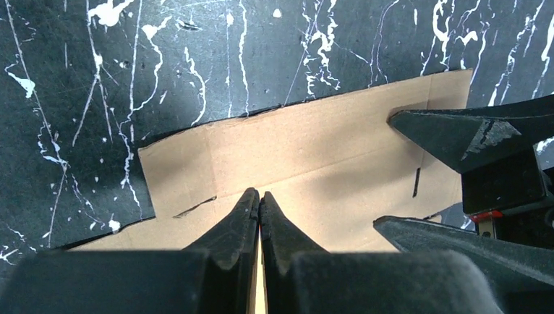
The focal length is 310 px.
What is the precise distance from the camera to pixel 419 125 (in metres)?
0.224

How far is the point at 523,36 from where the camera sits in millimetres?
268

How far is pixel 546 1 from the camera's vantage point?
264 mm

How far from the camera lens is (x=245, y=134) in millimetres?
184

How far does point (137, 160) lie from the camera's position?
0.162 metres

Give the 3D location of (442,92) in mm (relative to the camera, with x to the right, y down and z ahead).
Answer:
(130, -51, 249)

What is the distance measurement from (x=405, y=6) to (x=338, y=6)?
52 mm

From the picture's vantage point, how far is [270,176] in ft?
0.667

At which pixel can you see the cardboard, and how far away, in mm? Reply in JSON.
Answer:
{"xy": [309, 147], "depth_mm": 210}

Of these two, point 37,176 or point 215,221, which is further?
point 215,221

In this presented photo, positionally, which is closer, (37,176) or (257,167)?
(37,176)

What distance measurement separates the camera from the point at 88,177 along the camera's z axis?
0.154m

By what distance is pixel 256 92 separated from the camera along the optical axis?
178 millimetres

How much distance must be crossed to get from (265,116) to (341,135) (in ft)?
0.202

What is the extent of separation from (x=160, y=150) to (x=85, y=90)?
0.045 m

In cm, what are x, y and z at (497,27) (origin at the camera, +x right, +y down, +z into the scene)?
(17.2, -10.1, 25.0)

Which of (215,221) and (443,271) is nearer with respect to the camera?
(443,271)

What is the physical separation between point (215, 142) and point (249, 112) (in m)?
0.027
